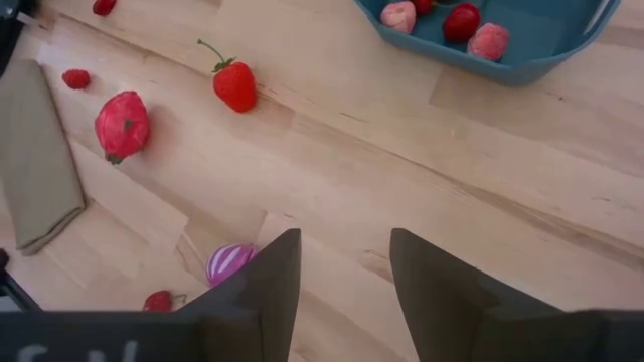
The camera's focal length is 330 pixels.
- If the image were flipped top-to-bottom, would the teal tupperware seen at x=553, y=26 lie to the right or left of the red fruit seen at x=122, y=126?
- Right.
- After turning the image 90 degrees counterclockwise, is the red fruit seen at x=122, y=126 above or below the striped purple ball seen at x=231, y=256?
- Below.
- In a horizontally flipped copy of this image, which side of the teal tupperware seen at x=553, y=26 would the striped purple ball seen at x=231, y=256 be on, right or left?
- Right.
